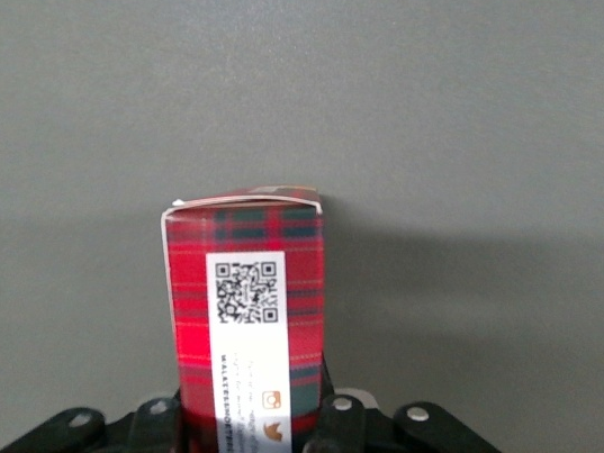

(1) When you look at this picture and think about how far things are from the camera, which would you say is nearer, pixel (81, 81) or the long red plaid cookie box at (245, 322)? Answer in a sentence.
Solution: Of pixel (81, 81) and the long red plaid cookie box at (245, 322), the one in front from the camera's view is the long red plaid cookie box at (245, 322).
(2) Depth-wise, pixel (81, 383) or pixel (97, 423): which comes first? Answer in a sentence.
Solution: Checking pixel (81, 383) against pixel (97, 423), the one with less depth is pixel (97, 423).
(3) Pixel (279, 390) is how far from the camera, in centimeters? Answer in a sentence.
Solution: From the viewpoint of this photo, pixel (279, 390) is 11.2cm away.
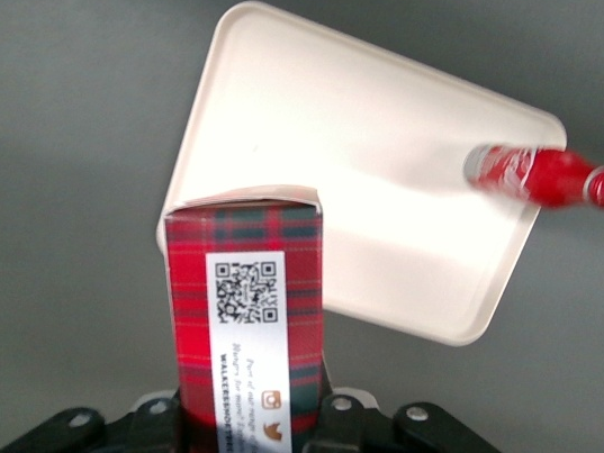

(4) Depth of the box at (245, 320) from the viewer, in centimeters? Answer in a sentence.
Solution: Relative to the camera, the box at (245, 320) sits at a depth of 10.6cm.
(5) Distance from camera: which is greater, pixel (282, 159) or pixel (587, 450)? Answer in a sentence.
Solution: Between pixel (282, 159) and pixel (587, 450), the object deeper in the scene is pixel (587, 450).
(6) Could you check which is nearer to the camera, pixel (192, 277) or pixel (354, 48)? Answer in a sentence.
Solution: Weighing pixel (192, 277) against pixel (354, 48) for camera distance, the nearer is pixel (192, 277).
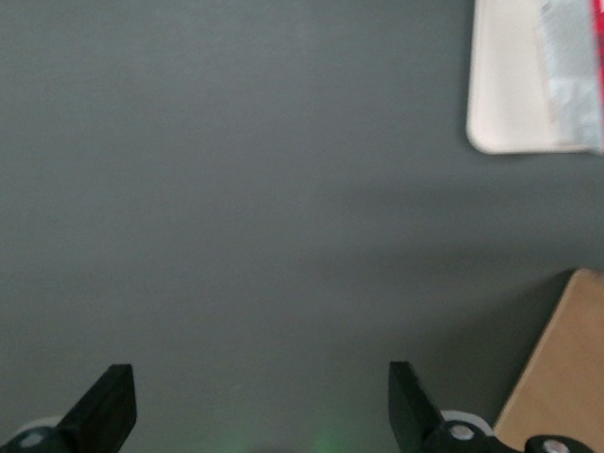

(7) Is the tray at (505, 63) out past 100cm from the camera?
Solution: nope
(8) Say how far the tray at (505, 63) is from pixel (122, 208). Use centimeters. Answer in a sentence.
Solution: Measured in 3D, the distance from the tray at (505, 63) to pixel (122, 208) is 51.3cm.
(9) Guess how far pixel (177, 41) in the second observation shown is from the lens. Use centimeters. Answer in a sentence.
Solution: The range from the camera to pixel (177, 41) in the second observation shown is 41.2cm.
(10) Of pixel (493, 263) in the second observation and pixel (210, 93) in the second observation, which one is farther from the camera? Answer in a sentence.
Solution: Measured from the camera, the farther of pixel (210, 93) in the second observation and pixel (493, 263) in the second observation is pixel (493, 263) in the second observation.
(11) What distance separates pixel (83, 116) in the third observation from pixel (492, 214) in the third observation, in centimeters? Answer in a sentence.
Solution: In the real scene, pixel (83, 116) in the third observation and pixel (492, 214) in the third observation are separated by 53.8cm, point to point.
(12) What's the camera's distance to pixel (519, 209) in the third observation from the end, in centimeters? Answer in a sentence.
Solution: Looking through the camera, pixel (519, 209) in the third observation from the end is about 22.4cm away.
